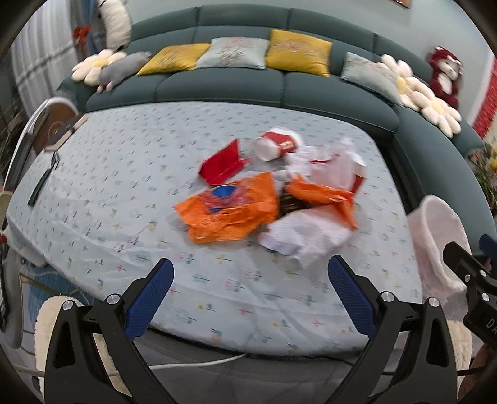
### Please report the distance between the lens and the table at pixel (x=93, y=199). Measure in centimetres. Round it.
Looks like 30 cm.

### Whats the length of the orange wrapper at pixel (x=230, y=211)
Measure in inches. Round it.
Best guess, 5 in.

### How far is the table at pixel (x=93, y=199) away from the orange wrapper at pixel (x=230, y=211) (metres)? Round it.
Close to 0.30 m.

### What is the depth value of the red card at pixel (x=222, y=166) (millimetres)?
That's 341 mm.

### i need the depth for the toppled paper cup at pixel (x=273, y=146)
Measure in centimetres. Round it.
35 cm, roughly.

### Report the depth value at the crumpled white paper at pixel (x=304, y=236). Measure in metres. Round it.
It's roughly 0.22 m from the lens.

